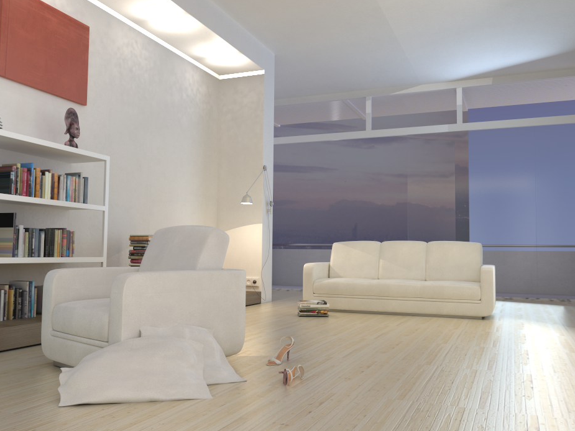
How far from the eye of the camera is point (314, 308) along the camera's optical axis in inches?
235

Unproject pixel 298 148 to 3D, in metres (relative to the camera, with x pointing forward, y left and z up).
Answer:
(14.57, -0.28, 1.76)

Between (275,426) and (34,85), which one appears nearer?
(275,426)

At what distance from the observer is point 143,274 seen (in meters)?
2.86

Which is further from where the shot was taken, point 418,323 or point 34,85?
point 418,323

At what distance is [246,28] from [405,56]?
8.08 ft

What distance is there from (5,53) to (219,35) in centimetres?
261

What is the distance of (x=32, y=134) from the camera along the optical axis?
4822 mm

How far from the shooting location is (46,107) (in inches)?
196

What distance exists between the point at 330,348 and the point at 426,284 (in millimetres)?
2491

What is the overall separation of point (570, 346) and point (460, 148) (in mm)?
5410

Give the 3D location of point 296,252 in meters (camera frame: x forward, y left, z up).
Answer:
(11.28, -0.19, -0.76)

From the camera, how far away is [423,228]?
30.4ft

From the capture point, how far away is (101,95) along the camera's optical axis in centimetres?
564

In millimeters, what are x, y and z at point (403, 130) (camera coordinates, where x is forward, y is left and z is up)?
(9486, -1998, 1469)

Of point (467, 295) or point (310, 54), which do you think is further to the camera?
point (310, 54)

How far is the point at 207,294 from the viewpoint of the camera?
3.16 metres

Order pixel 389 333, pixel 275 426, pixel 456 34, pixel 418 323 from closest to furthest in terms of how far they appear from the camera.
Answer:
pixel 275 426 < pixel 389 333 < pixel 418 323 < pixel 456 34

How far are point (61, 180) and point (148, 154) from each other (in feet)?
6.05

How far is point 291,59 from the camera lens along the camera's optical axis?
825 centimetres

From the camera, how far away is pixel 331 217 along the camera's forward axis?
14742 mm

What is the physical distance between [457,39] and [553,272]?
3.86 m

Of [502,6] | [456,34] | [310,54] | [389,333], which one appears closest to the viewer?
[389,333]
